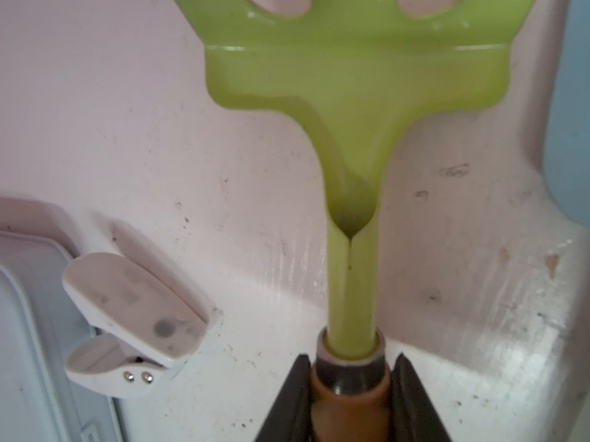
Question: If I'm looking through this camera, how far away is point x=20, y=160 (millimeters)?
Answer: 174 mm

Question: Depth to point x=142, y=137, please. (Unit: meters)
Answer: 0.132 m

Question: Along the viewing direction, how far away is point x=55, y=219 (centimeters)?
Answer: 17.6 cm

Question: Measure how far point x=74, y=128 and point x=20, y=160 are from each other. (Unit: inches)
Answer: 1.8 in

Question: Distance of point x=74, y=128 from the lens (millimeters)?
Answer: 150 mm

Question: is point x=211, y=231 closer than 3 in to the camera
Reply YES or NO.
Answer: NO

